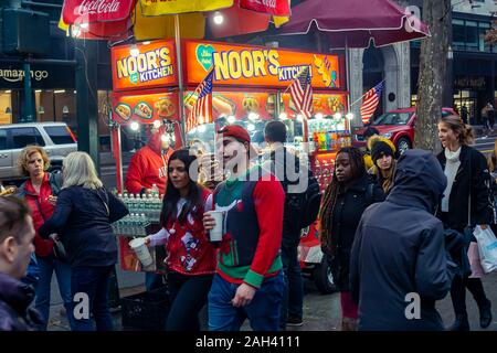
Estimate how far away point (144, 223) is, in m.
6.61
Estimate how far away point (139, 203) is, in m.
6.80
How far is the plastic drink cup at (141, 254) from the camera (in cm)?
548.2
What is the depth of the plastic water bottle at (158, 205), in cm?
661.3
